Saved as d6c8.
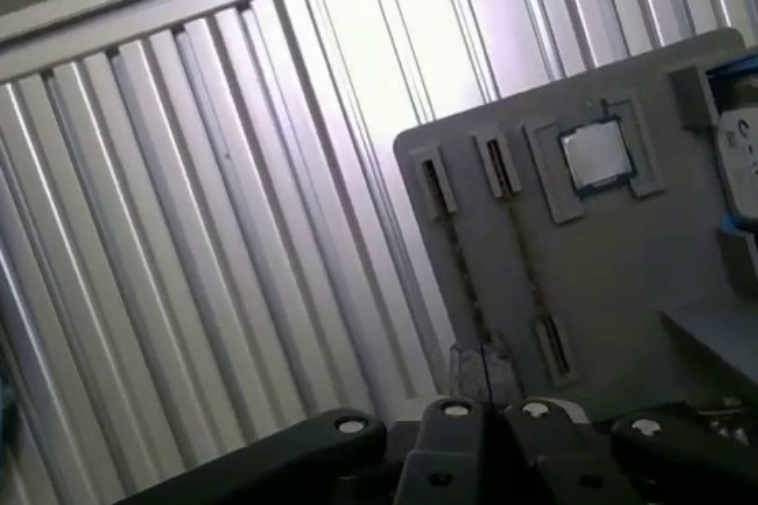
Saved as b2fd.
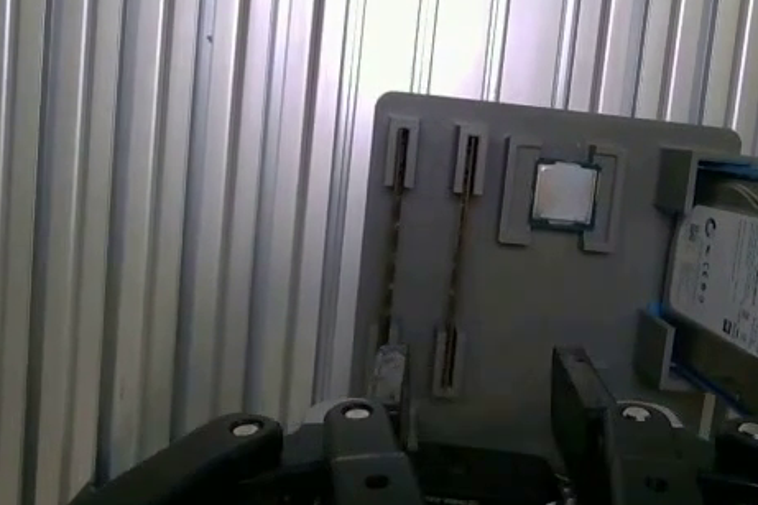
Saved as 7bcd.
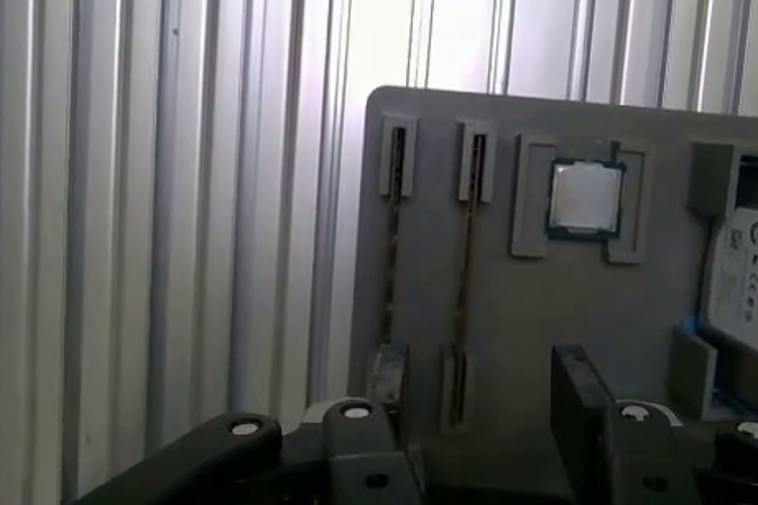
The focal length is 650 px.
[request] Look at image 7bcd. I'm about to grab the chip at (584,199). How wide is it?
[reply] About 3.2 centimeters
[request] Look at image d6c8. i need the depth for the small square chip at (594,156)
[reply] About 35.4 centimeters
